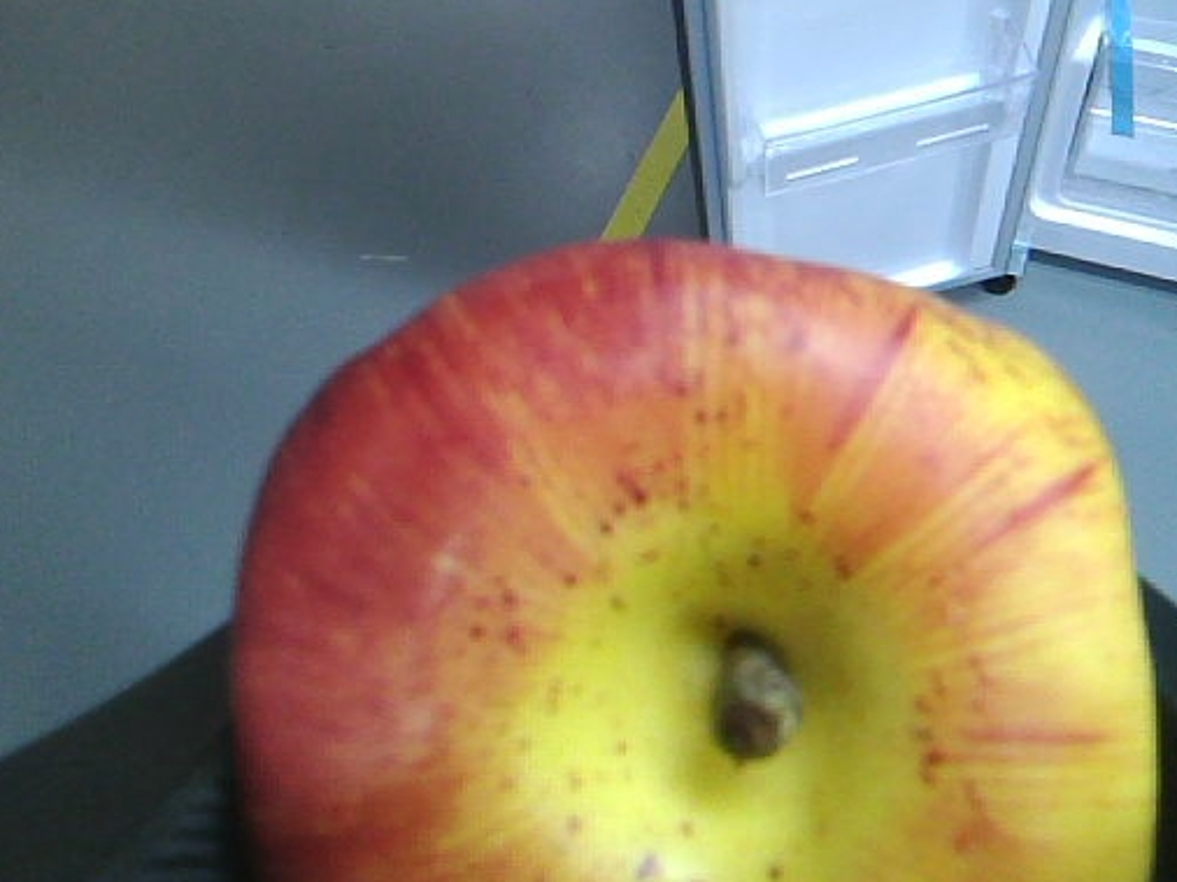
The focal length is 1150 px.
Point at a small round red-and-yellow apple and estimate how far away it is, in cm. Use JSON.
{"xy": [694, 568], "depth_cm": 8.6}
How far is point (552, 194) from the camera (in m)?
1.648
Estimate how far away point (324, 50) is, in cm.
185.9
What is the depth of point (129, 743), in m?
0.080
